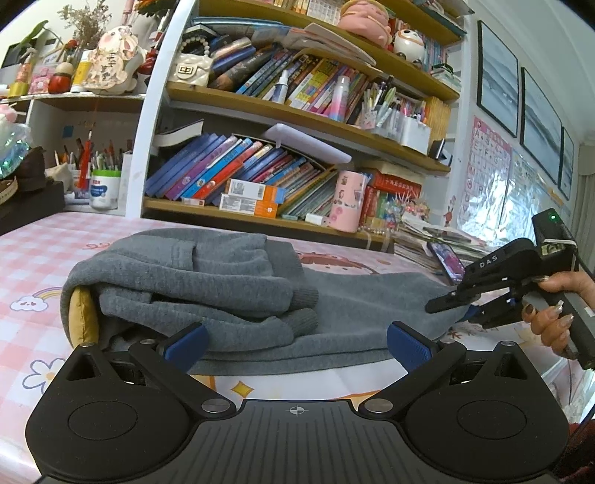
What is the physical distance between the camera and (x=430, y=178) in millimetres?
899

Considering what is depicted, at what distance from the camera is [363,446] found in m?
0.046

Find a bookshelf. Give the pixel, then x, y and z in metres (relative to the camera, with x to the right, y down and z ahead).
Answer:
[297, 219], at (-0.002, -0.102, 0.762)

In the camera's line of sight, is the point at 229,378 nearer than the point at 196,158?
Yes

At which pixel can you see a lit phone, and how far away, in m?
(448, 260), 0.591 m

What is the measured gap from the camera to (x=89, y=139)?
48.1cm

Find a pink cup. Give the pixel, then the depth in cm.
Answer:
(348, 201), 72.3 cm

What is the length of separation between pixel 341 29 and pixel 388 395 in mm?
848

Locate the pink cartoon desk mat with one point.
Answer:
[37,260]

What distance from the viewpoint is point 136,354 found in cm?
7.8

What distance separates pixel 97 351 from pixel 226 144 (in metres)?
0.682

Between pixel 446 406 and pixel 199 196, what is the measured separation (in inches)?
27.90

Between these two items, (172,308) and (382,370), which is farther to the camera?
(382,370)

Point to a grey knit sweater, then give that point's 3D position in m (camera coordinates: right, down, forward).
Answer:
[223,294], at (-0.044, 0.022, 0.157)

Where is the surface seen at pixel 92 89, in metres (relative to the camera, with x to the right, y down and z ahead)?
(-0.495, -0.402, 0.436)

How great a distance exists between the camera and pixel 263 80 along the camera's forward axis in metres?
0.637

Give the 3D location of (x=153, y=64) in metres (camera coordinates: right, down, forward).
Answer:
(-0.382, -0.505, 0.527)

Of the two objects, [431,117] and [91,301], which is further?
[431,117]

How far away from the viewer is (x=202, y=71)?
52.5 centimetres

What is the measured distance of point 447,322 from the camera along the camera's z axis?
0.271 metres

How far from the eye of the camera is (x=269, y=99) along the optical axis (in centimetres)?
66.3

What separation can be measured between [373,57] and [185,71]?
21.72 inches
